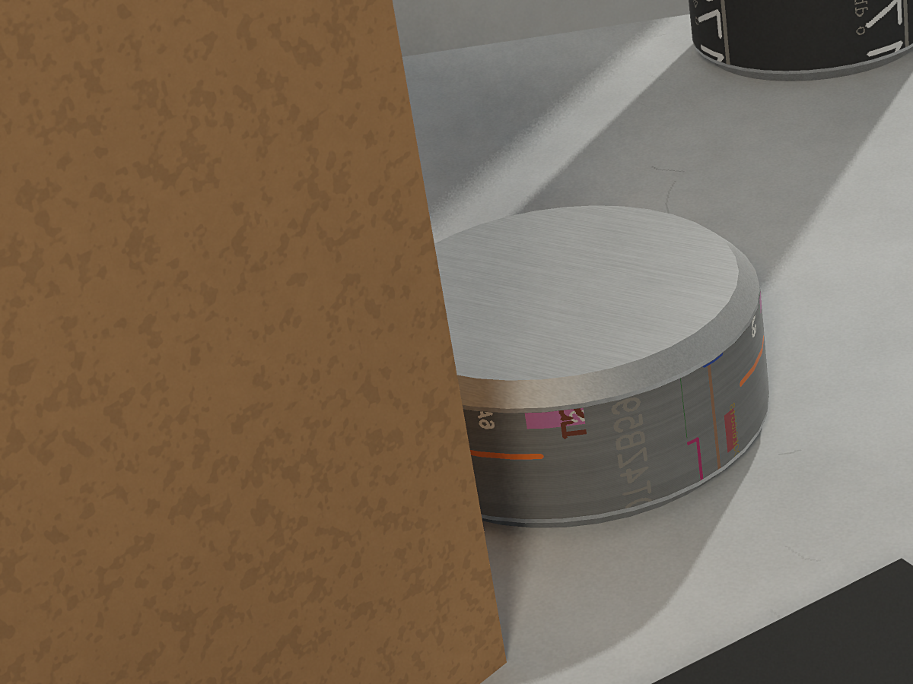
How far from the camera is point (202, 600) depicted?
0.303 metres

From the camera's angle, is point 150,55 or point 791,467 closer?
point 150,55

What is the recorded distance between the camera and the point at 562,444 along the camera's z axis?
0.383m

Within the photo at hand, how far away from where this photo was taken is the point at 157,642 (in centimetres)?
29.8

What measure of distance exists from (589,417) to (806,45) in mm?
228

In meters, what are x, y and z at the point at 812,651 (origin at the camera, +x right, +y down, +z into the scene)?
(0.057, 0.050, 0.315)

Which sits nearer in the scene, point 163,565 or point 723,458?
point 163,565

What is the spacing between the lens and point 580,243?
0.429m

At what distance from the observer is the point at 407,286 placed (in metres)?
0.318

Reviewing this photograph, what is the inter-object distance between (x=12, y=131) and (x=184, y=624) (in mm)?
85

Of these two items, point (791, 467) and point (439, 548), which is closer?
point (439, 548)

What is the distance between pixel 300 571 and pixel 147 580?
0.031m

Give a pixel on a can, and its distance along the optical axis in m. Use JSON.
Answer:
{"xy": [601, 360], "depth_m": 0.383}

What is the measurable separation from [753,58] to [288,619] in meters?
0.313

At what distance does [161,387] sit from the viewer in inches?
11.27

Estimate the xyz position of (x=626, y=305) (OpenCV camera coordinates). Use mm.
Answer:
(35, -7, 401)

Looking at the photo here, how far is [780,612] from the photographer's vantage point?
0.363 m

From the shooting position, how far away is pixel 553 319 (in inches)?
15.79
